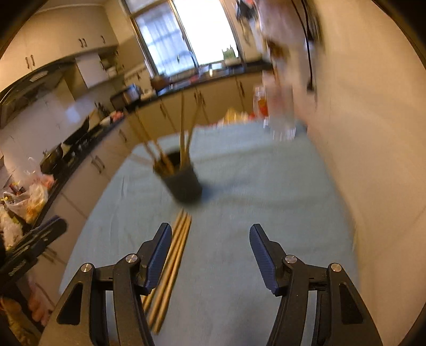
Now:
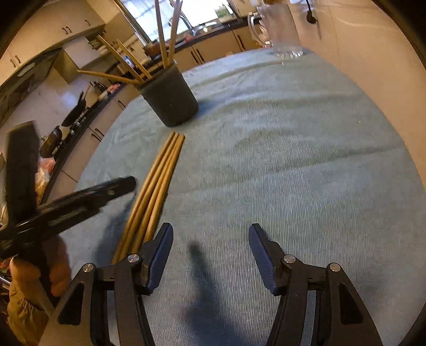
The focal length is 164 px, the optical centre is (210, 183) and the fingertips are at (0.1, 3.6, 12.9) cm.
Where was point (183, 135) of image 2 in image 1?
[190, 218]
